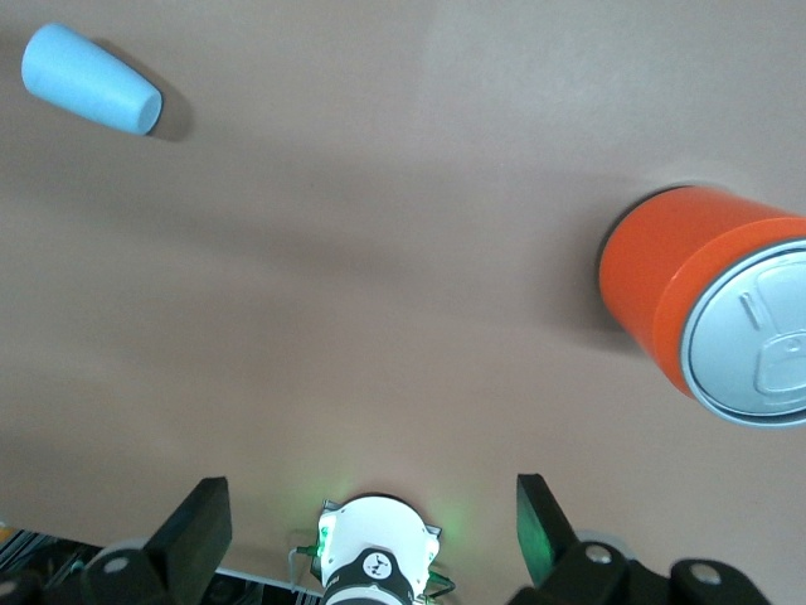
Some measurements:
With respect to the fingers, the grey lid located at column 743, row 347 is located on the right.
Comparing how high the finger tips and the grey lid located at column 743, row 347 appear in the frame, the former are lower.
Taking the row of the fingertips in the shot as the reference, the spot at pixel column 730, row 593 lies below it.
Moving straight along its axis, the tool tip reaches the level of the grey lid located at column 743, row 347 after 21.9 centimeters.
